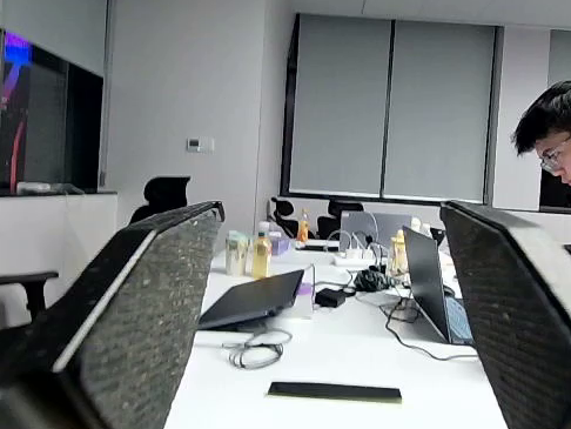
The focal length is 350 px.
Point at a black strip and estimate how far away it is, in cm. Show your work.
Location: (334, 394)
Endpoints: (269, 388), (401, 395)
Span in the image = √((401 - 269)² + (395 - 388)²) = 132 px
Real span ≈ 21.6 cm
Distance from the camera = focal length × real span / span in the image = 350 × 21.6 / 132 = 57.3 cm
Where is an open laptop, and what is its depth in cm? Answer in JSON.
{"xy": [434, 283], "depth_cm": 85.3}
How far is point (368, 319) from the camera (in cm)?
90.5
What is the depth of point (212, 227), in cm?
9.2
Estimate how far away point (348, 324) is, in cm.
86.2
